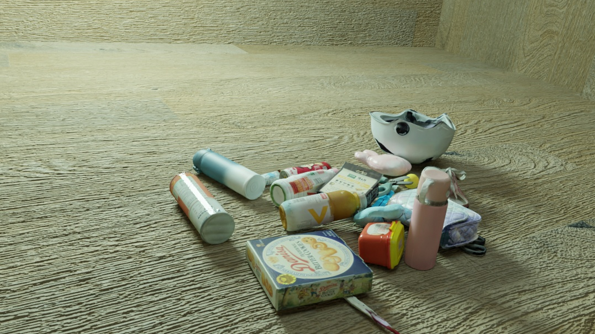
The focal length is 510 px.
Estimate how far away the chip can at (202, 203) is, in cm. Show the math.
Edges: (173, 177), (227, 240)
Physical span across the view ~ 17.4 cm
Apparent span = sqrt((227 - 173)**2 + (240 - 177)**2) = 83 px
Distance = focal length * physical span / apparent span = 510 * 17.4 / 83 = 106.9 cm
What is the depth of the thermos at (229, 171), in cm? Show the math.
Edges: (193, 156), (263, 191)
Physical span across the view ~ 19.3 cm
Apparent span = sqrt((263 - 193)**2 + (191 - 156)**2) = 78 px
Distance = focal length * physical span / apparent span = 510 * 19.3 / 78 = 126.2 cm
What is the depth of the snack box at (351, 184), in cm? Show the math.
Edges: (332, 177), (377, 197)
Physical span across the view ~ 11.7 cm
Apparent span = sqrt((377 - 332)**2 + (197 - 177)**2) = 49 px
Distance = focal length * physical span / apparent span = 510 * 11.7 / 49 = 121.8 cm
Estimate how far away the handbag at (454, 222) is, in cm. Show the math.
Edges: (389, 199), (477, 237)
Physical span across the view ~ 21.4 cm
Apparent span = sqrt((477 - 389)**2 + (237 - 199)**2) = 96 px
Distance = focal length * physical span / apparent span = 510 * 21.4 / 96 = 113.7 cm
